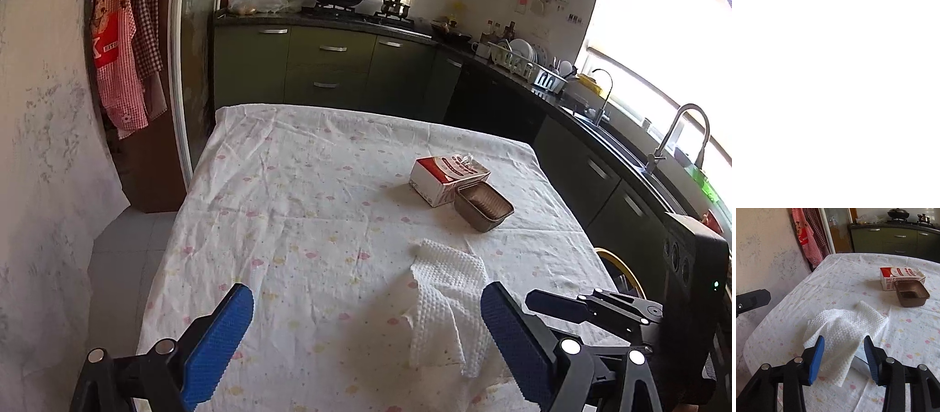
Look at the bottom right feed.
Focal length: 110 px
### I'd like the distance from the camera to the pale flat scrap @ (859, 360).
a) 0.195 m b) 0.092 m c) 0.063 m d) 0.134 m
d

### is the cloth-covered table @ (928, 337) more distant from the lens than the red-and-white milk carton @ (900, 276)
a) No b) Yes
a

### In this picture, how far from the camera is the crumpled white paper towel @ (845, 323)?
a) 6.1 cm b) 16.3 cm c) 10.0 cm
b

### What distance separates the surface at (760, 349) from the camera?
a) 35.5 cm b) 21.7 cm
b

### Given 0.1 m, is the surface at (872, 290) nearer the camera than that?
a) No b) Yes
a

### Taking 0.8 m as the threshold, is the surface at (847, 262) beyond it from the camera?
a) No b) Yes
a

